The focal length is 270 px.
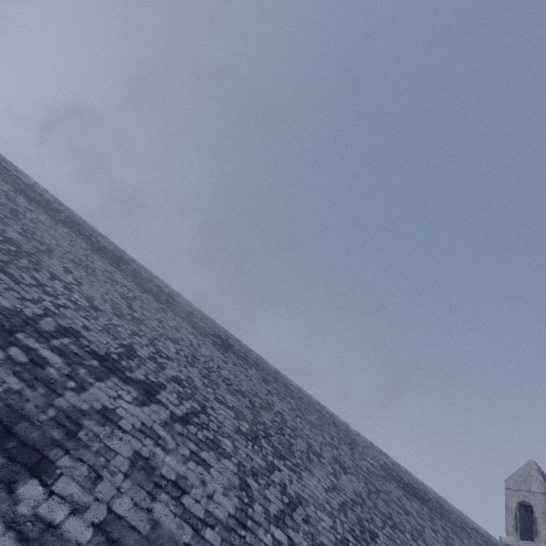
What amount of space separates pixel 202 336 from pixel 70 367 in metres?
4.72

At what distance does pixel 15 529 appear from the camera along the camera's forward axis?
2.76 meters

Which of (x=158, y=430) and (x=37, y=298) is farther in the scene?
(x=37, y=298)

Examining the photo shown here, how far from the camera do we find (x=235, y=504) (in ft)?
14.9

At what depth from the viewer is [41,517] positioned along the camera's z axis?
296 cm

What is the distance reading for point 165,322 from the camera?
27.8 feet

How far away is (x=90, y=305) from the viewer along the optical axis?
22.0 ft

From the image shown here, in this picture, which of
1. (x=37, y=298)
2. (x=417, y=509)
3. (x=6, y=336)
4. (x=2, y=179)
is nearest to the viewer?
(x=6, y=336)

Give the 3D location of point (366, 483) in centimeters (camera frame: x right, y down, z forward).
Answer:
(270, 608, 789)

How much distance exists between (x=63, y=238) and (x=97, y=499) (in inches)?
326

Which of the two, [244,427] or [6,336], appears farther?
[244,427]

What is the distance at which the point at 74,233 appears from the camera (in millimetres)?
9859

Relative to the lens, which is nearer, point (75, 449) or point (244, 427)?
point (75, 449)

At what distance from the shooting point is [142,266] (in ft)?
34.8

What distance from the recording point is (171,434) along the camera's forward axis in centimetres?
493

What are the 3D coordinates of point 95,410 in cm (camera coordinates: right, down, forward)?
(-285, 221, 437)

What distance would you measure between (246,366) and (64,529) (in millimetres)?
6721

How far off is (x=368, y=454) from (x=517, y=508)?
827 centimetres

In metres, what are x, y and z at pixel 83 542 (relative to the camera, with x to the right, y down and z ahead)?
(-2.09, 2.96, 3.00)

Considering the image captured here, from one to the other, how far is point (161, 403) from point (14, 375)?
2.38 meters

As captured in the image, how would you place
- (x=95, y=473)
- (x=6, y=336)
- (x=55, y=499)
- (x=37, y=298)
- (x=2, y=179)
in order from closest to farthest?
(x=55, y=499) < (x=95, y=473) < (x=6, y=336) < (x=37, y=298) < (x=2, y=179)

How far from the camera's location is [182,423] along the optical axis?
5.32 meters

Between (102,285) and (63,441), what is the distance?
5.16m
